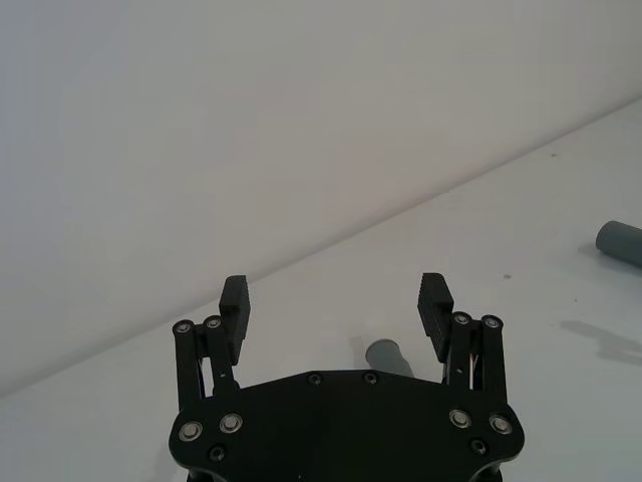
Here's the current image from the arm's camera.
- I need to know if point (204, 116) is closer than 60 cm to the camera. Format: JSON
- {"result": true}
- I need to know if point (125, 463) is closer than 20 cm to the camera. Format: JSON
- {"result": false}
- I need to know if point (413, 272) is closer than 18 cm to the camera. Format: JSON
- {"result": false}
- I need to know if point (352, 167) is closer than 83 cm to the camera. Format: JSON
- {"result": true}
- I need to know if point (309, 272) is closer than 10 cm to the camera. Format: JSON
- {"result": false}
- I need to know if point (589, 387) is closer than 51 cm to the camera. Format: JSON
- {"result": true}
